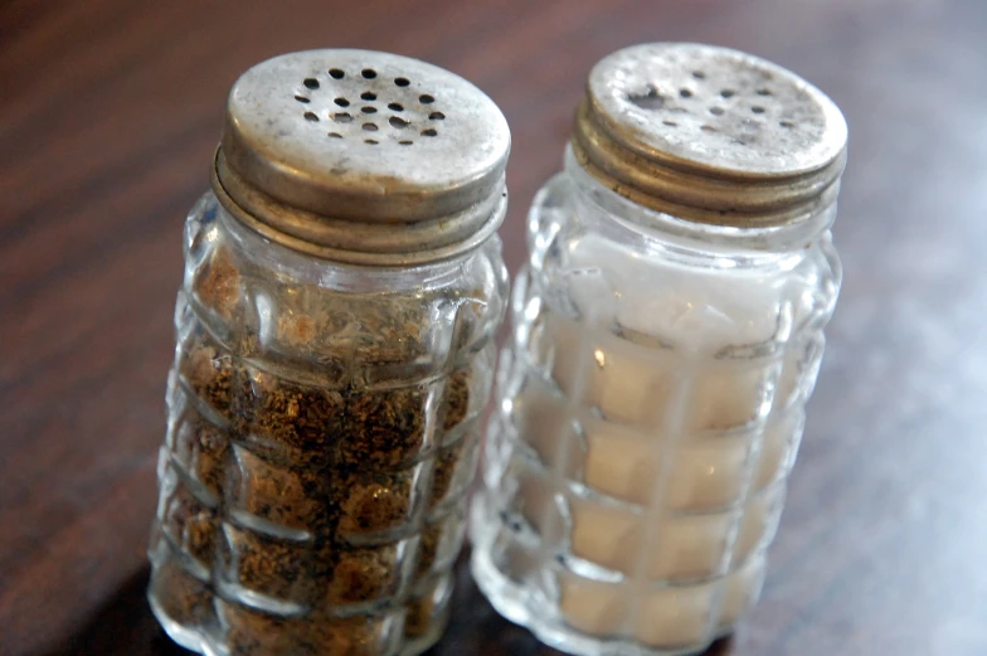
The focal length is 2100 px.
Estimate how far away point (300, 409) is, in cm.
28.4
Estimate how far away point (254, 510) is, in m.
0.295
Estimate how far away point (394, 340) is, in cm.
28.2
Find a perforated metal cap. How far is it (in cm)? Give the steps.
Position in the image: (364, 156)
Endpoints: (223, 136), (502, 176)
Size in pixels = √((502 − 223)² + (176 − 136)²) = 282 px
True size ≈ 3.7 cm
Depth = focal length × true size ÷ size in pixels = 2100 × 3.7 ÷ 282 = 27.6 cm
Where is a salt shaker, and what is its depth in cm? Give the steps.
Position in the image: (662, 351)
Endpoints: (592, 654), (728, 49)
Size in pixels = √((728 − 592)² + (654 − 49)²) = 620 px
True size ≈ 9.1 cm
Depth = focal length × true size ÷ size in pixels = 2100 × 9.1 ÷ 620 = 30.8 cm
